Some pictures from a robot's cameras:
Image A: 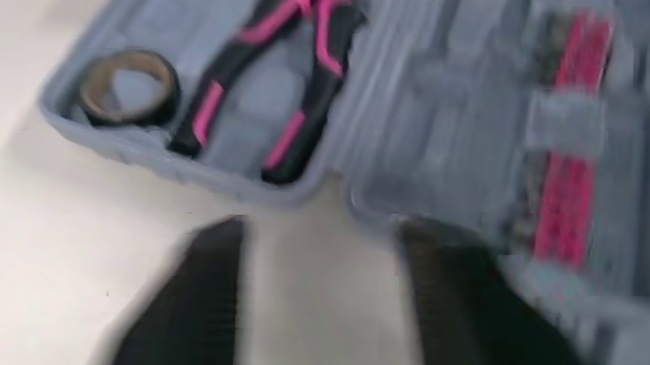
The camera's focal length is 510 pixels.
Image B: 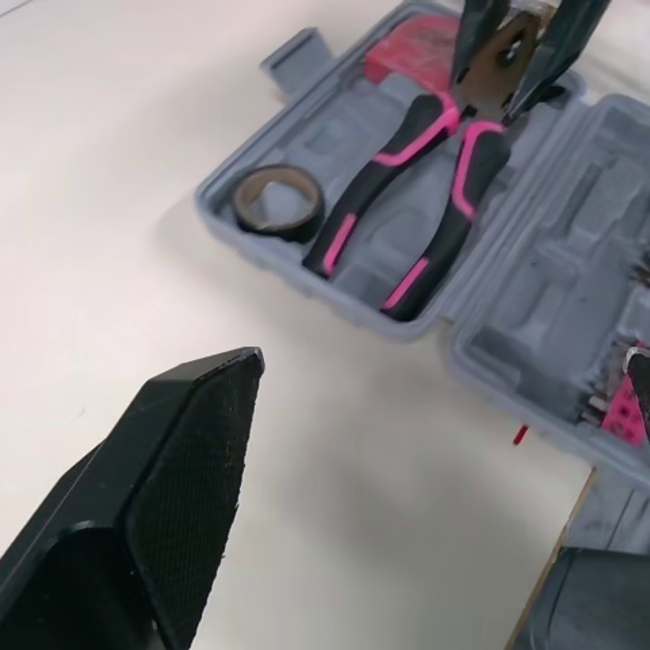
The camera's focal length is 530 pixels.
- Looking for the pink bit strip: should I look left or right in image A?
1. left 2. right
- 1.
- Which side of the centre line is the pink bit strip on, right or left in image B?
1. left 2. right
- 2.
